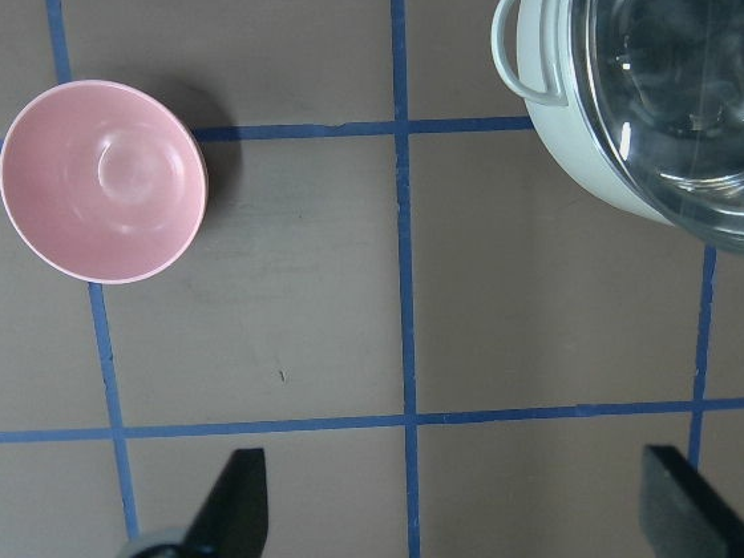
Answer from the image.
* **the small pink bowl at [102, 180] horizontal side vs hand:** left
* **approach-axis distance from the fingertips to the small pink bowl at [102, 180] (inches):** 11.7
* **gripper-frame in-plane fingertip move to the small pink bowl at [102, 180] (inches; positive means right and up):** [-9.1, 2.8]
